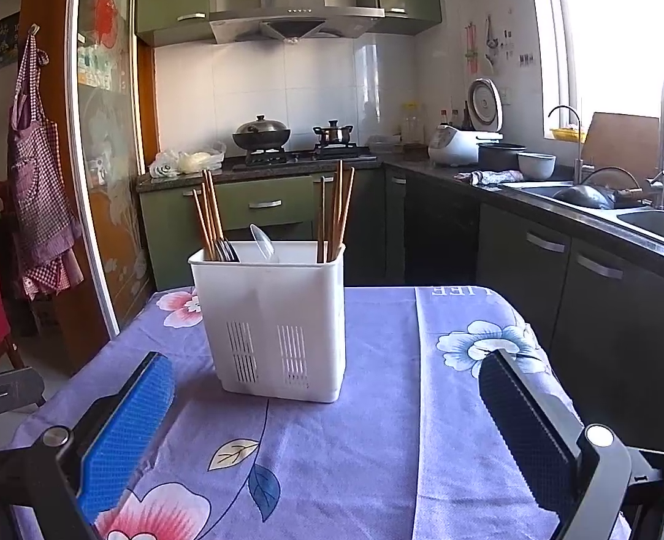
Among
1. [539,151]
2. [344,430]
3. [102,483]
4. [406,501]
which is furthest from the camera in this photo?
[539,151]

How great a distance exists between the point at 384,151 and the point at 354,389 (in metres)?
2.087

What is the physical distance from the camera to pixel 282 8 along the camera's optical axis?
5.193 ft

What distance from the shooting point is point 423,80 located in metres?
2.226

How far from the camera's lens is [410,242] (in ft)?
5.507

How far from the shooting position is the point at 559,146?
4.351 feet

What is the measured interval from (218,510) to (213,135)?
7.434ft

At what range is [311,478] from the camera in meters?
0.285

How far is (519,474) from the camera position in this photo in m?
0.261

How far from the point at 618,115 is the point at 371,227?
1332 mm

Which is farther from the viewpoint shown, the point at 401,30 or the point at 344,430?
the point at 401,30

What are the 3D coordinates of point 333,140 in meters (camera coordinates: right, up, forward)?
(0.009, 0.730, 2.060)

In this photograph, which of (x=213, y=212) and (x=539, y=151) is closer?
(x=213, y=212)

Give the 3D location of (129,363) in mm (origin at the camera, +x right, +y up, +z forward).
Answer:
(-270, -128, 445)

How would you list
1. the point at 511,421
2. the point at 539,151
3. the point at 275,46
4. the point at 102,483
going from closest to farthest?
1. the point at 102,483
2. the point at 511,421
3. the point at 539,151
4. the point at 275,46

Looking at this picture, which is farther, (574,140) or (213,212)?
(574,140)

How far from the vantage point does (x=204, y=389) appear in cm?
40.1

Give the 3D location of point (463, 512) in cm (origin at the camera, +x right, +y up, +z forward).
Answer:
(10.3, -19.0, 23.7)

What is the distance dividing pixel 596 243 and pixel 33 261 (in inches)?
67.24

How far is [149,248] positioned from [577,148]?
2052 millimetres

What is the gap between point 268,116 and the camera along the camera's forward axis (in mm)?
2203

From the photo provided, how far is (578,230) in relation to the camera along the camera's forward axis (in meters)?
0.691

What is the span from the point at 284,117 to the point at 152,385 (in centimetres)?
235.7
